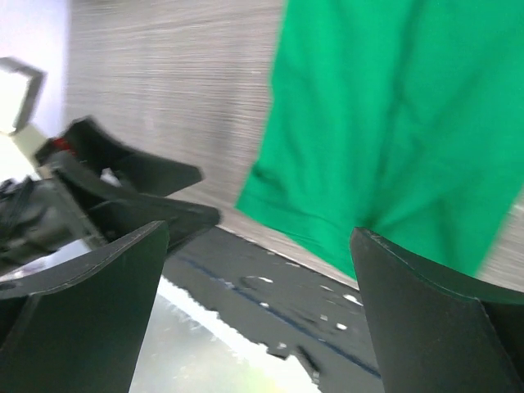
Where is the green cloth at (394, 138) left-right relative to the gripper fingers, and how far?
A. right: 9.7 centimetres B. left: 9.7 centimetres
A.
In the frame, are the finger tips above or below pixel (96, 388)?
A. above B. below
A.
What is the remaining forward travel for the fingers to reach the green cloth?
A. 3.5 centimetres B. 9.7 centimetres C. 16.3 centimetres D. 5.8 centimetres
B.
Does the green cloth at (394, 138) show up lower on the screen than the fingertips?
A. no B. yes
A.
